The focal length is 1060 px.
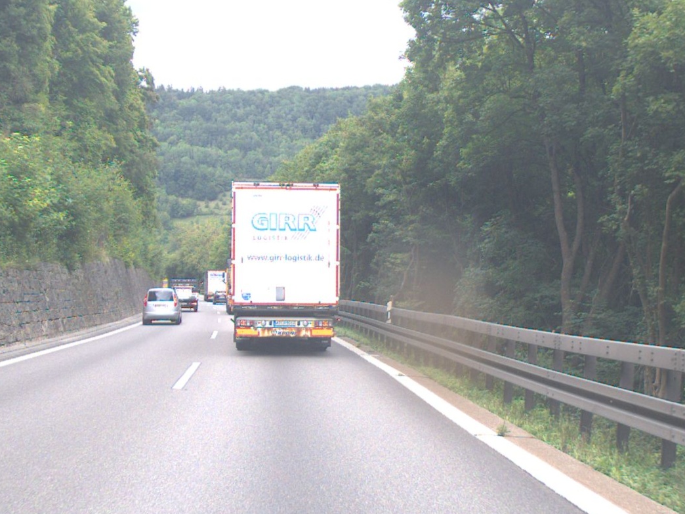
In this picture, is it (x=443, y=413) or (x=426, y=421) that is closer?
(x=426, y=421)

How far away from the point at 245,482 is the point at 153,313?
38.6m

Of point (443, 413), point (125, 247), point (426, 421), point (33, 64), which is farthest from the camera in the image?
point (125, 247)

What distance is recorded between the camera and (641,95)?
22192 mm

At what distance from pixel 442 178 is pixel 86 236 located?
15189 millimetres

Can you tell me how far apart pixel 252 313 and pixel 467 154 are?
36.4 feet

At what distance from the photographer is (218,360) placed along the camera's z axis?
2332 cm

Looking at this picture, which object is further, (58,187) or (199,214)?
(58,187)

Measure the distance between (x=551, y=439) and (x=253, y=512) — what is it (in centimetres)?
571

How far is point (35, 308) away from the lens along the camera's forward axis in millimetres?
30855

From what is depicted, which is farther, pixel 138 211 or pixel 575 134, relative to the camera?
pixel 138 211

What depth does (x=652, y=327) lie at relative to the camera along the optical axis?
2412 cm

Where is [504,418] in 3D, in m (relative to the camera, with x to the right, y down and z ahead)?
(2.13, 2.02, 13.90)

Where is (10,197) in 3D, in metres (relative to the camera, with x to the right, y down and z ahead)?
(-9.49, -1.60, 30.10)

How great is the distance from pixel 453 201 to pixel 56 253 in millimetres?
17677

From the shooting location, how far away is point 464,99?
32.3 metres

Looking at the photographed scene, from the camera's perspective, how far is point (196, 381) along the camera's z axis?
59.1ft

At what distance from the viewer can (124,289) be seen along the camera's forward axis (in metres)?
57.8

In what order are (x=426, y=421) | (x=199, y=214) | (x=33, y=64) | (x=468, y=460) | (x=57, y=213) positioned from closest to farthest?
(x=468, y=460) → (x=426, y=421) → (x=199, y=214) → (x=57, y=213) → (x=33, y=64)

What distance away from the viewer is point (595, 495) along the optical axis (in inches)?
330

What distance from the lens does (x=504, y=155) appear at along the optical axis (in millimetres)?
38960

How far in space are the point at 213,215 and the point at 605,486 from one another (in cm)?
1638

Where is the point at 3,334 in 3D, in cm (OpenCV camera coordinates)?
(-850, 185, 2633)
